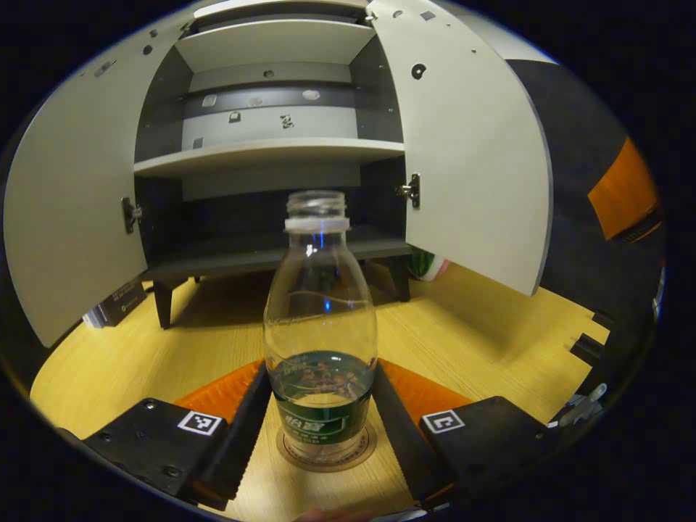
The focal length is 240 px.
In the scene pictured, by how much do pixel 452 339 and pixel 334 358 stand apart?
0.978 ft

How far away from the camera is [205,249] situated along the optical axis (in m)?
0.38

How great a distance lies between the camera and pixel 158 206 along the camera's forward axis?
31.2 centimetres

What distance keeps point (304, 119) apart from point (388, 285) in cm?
53.5

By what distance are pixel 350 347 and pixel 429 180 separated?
300mm

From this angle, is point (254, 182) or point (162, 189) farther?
point (254, 182)

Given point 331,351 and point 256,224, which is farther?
point 256,224

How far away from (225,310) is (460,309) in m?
0.46

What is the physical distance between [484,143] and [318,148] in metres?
0.24

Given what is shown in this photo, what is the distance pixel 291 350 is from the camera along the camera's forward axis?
92 mm

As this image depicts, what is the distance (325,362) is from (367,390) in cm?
3.7

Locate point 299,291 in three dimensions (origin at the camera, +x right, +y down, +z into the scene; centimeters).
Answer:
(-2.0, 1.4, 9.3)

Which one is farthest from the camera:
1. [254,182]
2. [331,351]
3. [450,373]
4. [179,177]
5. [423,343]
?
[254,182]

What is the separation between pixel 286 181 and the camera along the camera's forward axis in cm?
52.6

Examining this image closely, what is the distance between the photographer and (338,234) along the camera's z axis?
101 mm

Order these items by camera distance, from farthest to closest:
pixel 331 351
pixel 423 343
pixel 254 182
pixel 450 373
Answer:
pixel 254 182
pixel 423 343
pixel 450 373
pixel 331 351

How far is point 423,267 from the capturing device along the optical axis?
505mm

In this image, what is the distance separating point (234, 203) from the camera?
499mm

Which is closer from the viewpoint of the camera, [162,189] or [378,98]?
[162,189]

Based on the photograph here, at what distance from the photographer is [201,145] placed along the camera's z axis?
1.458 ft

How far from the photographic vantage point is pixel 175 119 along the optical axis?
0.34 meters

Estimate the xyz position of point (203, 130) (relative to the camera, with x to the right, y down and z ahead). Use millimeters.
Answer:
(-366, -401, 430)

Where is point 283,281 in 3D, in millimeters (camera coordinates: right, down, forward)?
(-28, 10, 98)
